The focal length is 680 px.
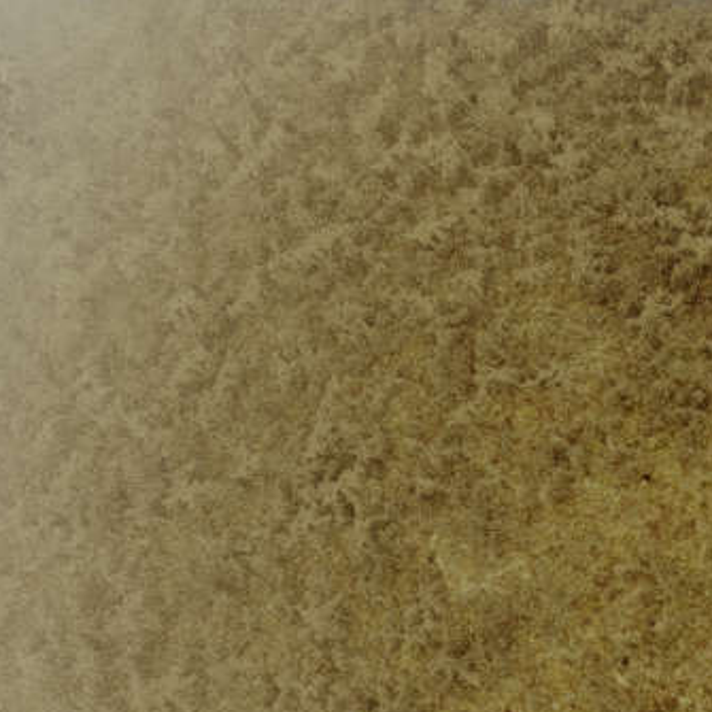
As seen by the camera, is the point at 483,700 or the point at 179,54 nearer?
the point at 483,700

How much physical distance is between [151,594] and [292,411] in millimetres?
2768

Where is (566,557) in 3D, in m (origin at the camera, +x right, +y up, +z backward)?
(1.91, -1.84, -6.38)

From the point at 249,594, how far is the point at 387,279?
3996mm

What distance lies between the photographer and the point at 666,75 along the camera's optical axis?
7531 mm

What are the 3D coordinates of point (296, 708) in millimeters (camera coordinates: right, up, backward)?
(-616, -3545, -6950)

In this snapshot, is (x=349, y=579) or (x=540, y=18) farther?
(x=540, y=18)

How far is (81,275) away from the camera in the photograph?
33.4 feet

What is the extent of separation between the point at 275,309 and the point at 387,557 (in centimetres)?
364

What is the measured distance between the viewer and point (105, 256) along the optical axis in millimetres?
10385

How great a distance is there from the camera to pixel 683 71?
721 centimetres

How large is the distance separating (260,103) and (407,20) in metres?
2.54

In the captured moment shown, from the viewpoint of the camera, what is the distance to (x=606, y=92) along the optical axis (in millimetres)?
7026

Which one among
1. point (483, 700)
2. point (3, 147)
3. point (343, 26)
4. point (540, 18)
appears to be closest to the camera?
point (483, 700)

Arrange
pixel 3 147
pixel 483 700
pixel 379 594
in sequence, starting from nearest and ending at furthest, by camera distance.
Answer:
pixel 483 700
pixel 379 594
pixel 3 147

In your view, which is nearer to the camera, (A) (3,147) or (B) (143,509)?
(B) (143,509)

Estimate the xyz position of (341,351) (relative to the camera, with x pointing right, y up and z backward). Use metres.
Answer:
(-0.20, 0.06, -8.27)

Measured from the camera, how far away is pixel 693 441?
20.6 feet

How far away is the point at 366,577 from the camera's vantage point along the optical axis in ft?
22.9

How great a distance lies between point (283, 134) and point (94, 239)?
369cm

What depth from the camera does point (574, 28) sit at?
8003 millimetres

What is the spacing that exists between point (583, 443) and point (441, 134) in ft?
13.1

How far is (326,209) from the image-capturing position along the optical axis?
901 centimetres
